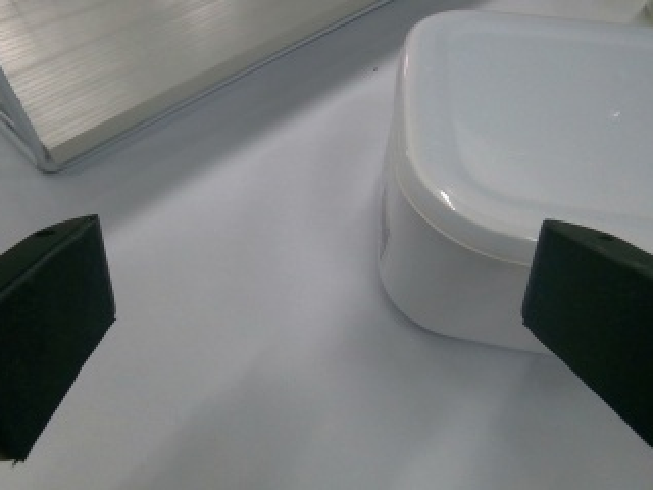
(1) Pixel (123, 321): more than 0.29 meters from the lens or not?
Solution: no
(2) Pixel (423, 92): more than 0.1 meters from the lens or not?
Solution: yes
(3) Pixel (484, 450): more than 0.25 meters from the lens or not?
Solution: no
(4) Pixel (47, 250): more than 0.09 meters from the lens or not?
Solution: no
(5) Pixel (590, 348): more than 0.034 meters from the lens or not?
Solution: yes
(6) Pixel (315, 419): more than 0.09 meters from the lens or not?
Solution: yes
